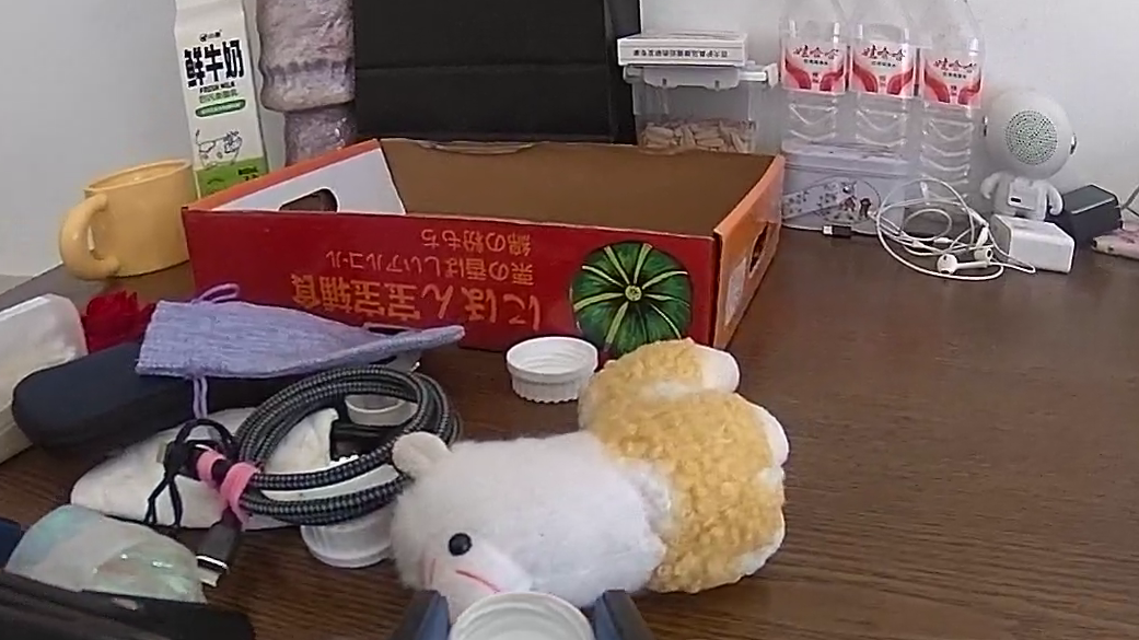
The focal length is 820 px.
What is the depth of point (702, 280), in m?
0.351
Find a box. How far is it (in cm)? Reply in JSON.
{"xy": [614, 243], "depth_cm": 35.8}
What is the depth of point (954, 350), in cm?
40.0
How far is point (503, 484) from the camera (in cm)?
23.0
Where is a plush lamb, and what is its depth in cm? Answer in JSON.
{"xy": [662, 496], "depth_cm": 22.0}
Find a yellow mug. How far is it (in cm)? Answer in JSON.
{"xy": [127, 229], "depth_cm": 58.2}
